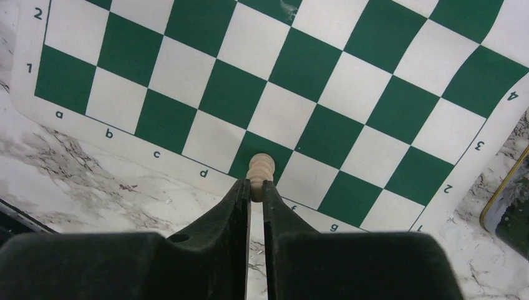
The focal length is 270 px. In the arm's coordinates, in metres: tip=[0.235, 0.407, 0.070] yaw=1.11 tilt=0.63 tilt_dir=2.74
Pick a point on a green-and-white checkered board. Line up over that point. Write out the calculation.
Green-and-white checkered board: pixel (359, 87)
Spot straight below the gripper: (259, 170)
Error right in the picture ≈ 0.066 m
Error up in the picture ≈ 0.052 m
Picture right, in the arm's axes = (cos(yaw), sin(yaw)) = (cos(1.11), sin(1.11)) = (0.445, 0.896)
Picture up, in the arm's axes = (-sin(yaw), cos(yaw)) = (-0.896, 0.445)
Move = error right × picture right + error up × picture up = 0.066 × (0.445, 0.896) + 0.052 × (-0.896, 0.445) = (-0.017, 0.082) m
Goal = tip + move = (0.235, 0.407) + (-0.017, 0.082) = (0.218, 0.489) m
Length of the move = √((-0.017)² + 0.082²) = 0.084 m
Lined up before the move (within 0.02 m)? 0.084 ≥ 0.02, so no
